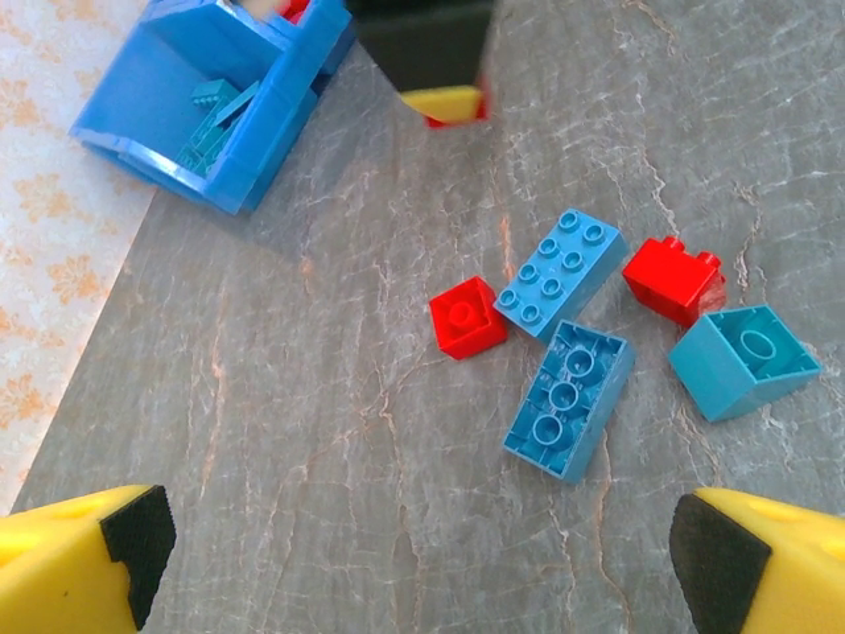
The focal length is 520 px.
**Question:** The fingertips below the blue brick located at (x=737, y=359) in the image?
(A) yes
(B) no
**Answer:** A

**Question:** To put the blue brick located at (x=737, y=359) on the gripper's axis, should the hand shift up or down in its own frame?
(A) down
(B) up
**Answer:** A

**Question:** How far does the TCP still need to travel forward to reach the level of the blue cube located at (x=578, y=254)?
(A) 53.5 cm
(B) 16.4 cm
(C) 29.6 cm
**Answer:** B

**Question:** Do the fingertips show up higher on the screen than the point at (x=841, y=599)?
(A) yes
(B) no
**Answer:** A

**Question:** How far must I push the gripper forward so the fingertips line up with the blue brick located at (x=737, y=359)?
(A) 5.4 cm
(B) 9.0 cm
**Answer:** B

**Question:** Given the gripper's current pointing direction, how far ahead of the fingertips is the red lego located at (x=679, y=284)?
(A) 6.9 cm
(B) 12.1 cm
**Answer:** B

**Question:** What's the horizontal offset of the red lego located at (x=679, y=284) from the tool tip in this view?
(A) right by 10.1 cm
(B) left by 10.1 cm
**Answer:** A

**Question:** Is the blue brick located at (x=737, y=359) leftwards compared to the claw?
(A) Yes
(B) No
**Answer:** B

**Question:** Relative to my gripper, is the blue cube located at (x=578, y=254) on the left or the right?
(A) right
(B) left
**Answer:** A

